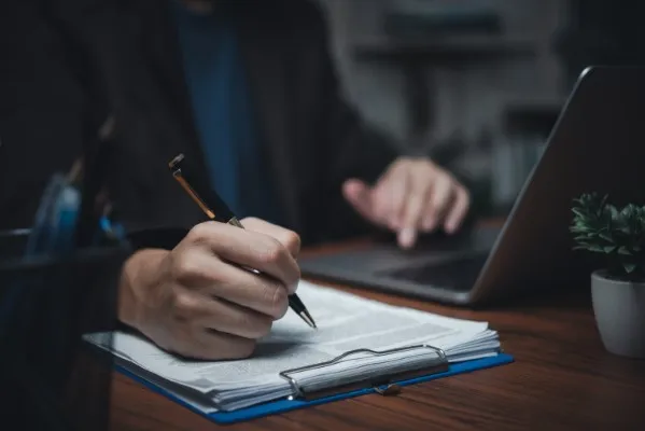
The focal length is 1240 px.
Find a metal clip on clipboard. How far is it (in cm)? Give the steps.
Pixel: (366, 380)
Endpoints: (291, 387), (448, 363)
Apparent span = sqrt((448 - 291)^2 + (387 - 363)^2) = 159 px
Physical span ≈ 9.5 cm
Distance from the camera = focal length * physical span / apparent span = 1240 * 9.5 / 159 = 74.1 cm
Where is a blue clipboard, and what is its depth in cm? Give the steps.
Pixel: (330, 399)
Endpoints: (123, 373), (510, 360)
Apparent span = sqrt((510 - 123)^2 + (373 - 360)^2) = 387 px
Physical span ≈ 21.9 cm
Distance from the camera = focal length * physical span / apparent span = 1240 * 21.9 / 387 = 70.2 cm
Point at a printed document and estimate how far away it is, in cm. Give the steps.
Pixel: (307, 349)
Endpoints: (126, 369), (488, 327)
Apparent span = sqrt((488 - 126)^2 + (369 - 327)^2) = 364 px
Physical span ≈ 23.2 cm
Distance from the camera = focal length * physical span / apparent span = 1240 * 23.2 / 364 = 79.0 cm
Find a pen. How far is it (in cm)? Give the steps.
Pixel: (226, 219)
Endpoints: (170, 161), (314, 327)
Apparent span = sqrt((314 - 170)^2 + (327 - 161)^2) = 220 px
Physical span ≈ 14.2 cm
Distance from the camera = focal length * physical span / apparent span = 1240 * 14.2 / 220 = 80.0 cm
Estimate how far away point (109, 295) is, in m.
0.640
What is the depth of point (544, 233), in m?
0.912
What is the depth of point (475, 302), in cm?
93.5
